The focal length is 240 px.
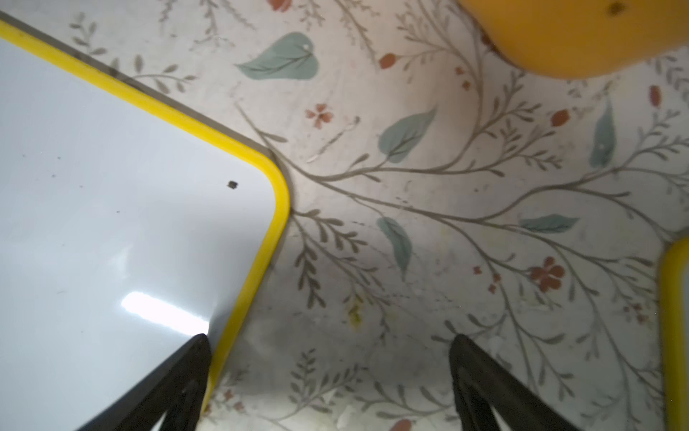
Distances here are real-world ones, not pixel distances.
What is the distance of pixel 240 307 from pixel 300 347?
3.0cm

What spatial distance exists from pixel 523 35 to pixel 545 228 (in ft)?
0.26

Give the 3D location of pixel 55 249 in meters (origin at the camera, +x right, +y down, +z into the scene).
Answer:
(-0.112, 0.014, 0.097)

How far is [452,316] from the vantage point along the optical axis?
110mm

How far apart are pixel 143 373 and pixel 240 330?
1.64 inches

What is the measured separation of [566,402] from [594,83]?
14.2 centimetres

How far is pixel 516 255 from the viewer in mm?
113

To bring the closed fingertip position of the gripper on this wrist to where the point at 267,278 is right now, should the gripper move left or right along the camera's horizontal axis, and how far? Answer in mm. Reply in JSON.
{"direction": "left", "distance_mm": 29}

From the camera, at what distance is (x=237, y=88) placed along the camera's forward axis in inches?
4.04

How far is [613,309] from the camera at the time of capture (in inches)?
4.59

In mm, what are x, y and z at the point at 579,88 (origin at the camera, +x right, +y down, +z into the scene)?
(118, -55, 115)

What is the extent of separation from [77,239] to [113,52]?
72 millimetres

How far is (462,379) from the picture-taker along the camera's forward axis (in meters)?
0.09

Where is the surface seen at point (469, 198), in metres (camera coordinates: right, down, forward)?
(0.063, -0.006, 0.111)

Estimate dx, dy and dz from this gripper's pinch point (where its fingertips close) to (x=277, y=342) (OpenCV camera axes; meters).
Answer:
(-0.025, 0.002, 0.008)

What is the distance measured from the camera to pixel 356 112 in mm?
107

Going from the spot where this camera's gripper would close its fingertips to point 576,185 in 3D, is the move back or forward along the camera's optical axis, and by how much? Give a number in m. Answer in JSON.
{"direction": "forward", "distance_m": 0.020}

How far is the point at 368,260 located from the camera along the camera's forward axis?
0.11m

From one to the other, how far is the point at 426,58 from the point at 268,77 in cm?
7.1

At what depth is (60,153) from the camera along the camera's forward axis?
0.318 ft

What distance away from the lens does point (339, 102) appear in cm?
10.6

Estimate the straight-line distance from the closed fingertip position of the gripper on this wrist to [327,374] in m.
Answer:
0.02
